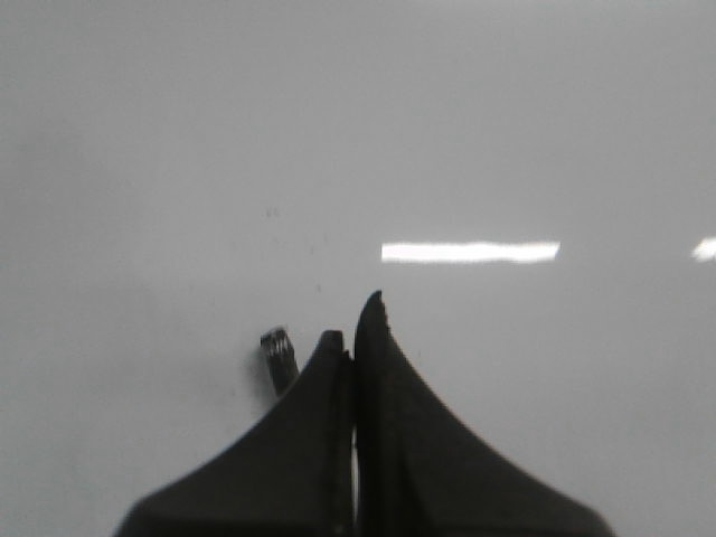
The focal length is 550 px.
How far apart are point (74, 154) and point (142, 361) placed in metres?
0.157

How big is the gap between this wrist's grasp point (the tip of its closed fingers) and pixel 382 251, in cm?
29.2

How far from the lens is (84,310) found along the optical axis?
40.1 centimetres

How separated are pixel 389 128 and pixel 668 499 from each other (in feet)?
1.106

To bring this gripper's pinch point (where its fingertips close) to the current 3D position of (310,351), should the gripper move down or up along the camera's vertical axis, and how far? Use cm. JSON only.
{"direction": "down", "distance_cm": 4.5}

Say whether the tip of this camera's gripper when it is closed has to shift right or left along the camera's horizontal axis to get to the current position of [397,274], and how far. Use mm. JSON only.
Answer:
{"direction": "right", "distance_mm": 29}

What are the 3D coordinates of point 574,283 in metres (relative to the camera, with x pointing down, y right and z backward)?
(0.028, 0.159, -0.409)

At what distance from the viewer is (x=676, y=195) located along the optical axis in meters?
0.410

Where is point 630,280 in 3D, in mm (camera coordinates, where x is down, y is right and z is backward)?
(25, 200, -409)

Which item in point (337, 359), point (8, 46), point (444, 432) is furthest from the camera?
point (8, 46)

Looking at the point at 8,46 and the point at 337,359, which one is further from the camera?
the point at 8,46

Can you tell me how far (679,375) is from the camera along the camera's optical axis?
16.01 inches

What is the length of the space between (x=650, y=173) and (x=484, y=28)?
0.534 feet

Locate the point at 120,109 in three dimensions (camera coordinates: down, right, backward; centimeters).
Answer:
(-9.9, -17.2, -40.2)

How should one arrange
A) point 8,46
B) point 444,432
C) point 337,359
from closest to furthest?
1. point 444,432
2. point 337,359
3. point 8,46

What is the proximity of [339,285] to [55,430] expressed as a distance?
229 millimetres

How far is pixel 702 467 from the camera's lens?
1.319ft

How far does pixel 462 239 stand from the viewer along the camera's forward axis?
40.8 cm

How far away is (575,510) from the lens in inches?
2.15

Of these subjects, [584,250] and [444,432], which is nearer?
[444,432]

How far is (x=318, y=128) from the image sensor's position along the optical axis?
16.01 inches

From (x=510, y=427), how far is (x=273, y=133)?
0.277 m

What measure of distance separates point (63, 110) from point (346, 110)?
0.668ft

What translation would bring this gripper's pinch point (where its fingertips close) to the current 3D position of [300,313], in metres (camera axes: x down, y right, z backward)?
(0.017, -0.042, -0.289)

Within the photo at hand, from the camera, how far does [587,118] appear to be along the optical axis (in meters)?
0.412

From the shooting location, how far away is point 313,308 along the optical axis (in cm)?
40.5
